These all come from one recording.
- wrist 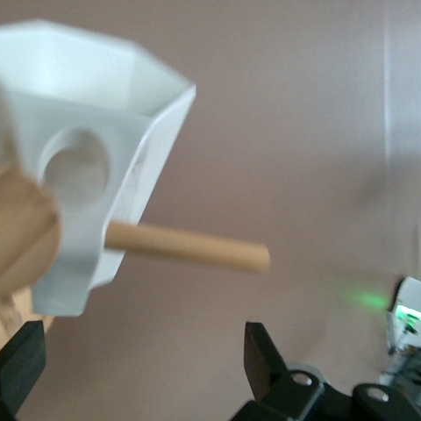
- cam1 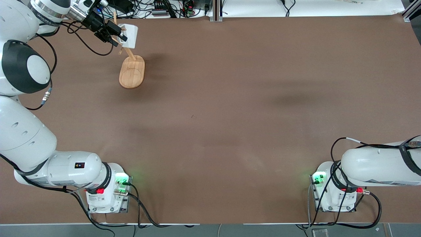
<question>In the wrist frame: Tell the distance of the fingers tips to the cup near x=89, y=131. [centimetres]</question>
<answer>10.5 cm</answer>
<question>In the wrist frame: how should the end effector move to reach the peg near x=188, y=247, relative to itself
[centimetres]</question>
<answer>Right: 1.8 cm, up: 5.5 cm, back: 4.6 cm</answer>
